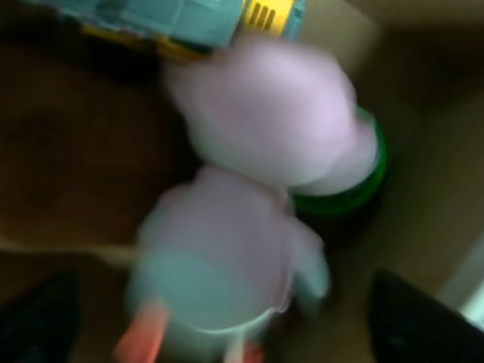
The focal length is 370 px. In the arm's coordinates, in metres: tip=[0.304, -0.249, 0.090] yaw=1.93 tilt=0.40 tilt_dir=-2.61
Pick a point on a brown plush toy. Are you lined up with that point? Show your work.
Brown plush toy: at (46, 150)
Spot straight below the gripper: (215, 276)
Offset right in the image ≈ -0.057 m
Offset up in the image ≈ 0.034 m
Image right, in the arm's axes = (cos(yaw), sin(yaw)) = (cos(1.93), sin(1.93)) = (-0.352, 0.936)
Image up, in the arm's axes = (-sin(yaw), cos(yaw)) = (-0.936, -0.352)
Move = offset right × image right + offset up × image up = -0.057 × (-0.352, 0.936) + 0.034 × (-0.936, -0.352) = (-0.012, -0.065) m
Target = tip + move = (0.304, -0.249) + (-0.012, -0.065) = (0.292, -0.314) m
Length of the move = √((-0.012)² + (-0.065)²) = 0.066 m
Lined up (within 0.02 m)? 0.066 ≥ 0.02, so no
